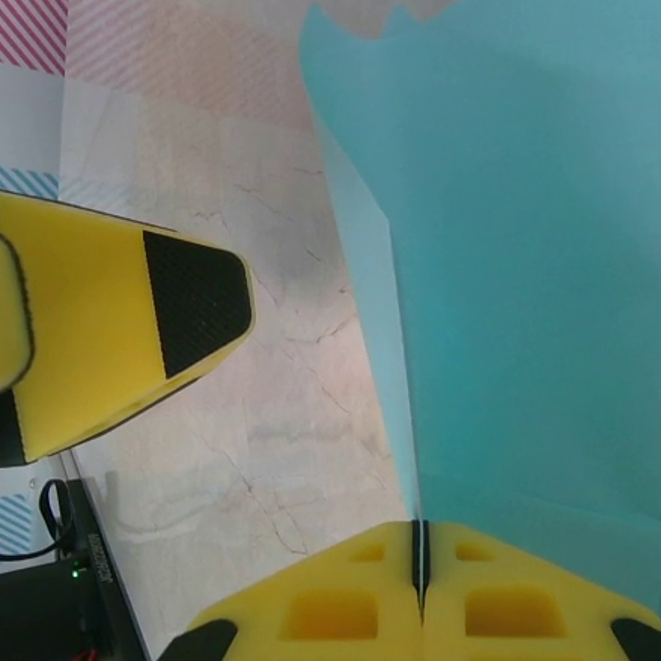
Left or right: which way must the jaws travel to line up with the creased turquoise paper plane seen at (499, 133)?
right
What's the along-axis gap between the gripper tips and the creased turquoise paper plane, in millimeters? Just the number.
52
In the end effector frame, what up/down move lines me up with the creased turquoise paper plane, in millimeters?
56 up
